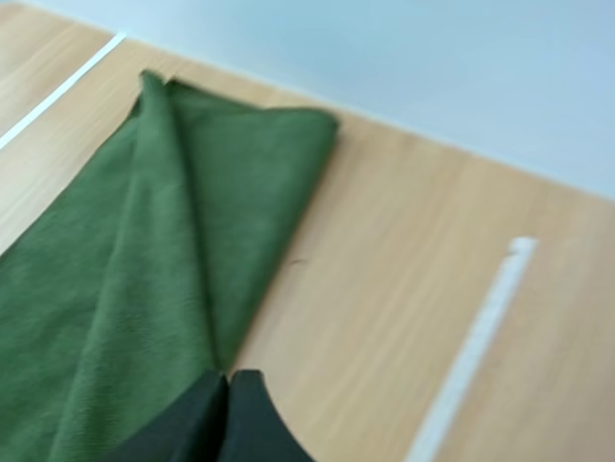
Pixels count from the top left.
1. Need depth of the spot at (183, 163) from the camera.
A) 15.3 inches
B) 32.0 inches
A
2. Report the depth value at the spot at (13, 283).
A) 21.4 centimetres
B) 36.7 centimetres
B
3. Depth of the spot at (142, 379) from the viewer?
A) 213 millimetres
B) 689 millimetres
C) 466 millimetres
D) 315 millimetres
D
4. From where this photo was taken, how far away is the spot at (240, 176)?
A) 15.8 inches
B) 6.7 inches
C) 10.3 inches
A
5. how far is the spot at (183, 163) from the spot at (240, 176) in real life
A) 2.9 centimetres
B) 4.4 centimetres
B
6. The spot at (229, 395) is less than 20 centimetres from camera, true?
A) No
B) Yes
B
